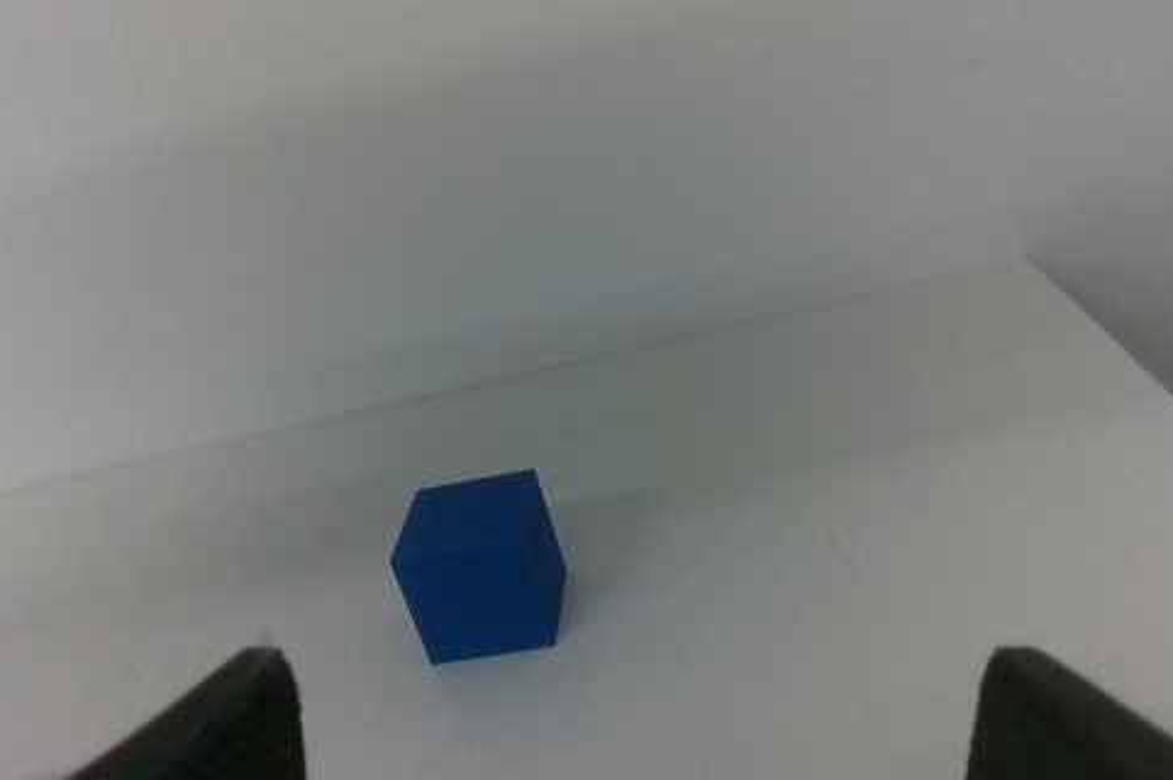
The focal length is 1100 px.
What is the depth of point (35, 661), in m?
0.499
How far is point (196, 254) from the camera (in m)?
0.628
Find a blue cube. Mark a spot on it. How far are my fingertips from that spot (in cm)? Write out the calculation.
Where the fingertips would meet: at (639, 730), depth ≈ 11.9 cm
Blue cube: at (476, 566), depth ≈ 39.9 cm
Ahead = object depth - fingertip depth = 39.9 - 11.9 = 28.0 cm
Right of the fingertips ≈ -4.3 cm
Down from the fingertips ≈ 1.6 cm
Distance = √(ahead² + right² + down²) = √(28.0² + (-4.3)² + 1.6²) = 28.4 cm
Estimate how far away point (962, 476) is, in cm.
45.8
